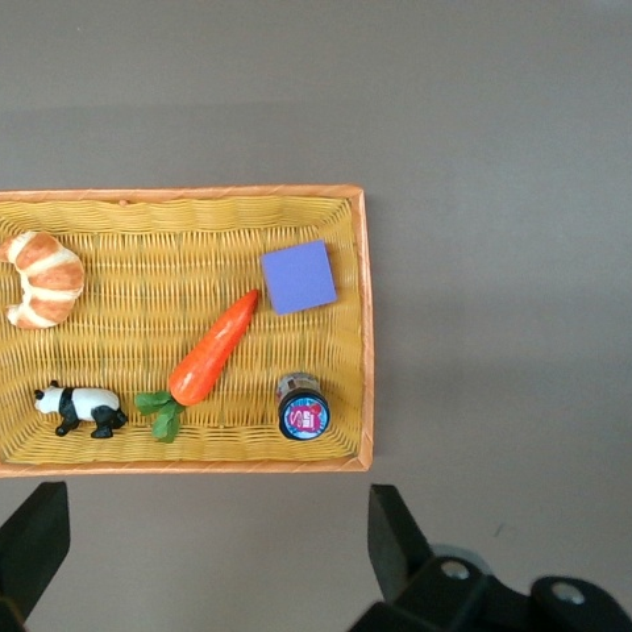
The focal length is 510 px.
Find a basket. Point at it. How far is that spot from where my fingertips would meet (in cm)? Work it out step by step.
Where the fingertips would meet: pixel (218, 514), depth ≈ 16.4 cm
Basket: pixel (171, 256), depth ≈ 54.7 cm
Forward = object depth − fingertip depth = 54.7 − 16.4 = 38.3 cm
Right of the fingertips ≈ -7.4 cm
Down from the fingertips ≈ -13.2 cm
Straight-line distance = √(forward² + right² + down²) = √(38.3² + (-7.4)² + (-13.2)²) = 41.2 cm
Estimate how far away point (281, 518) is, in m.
0.589
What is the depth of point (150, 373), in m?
0.561
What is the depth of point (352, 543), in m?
0.593
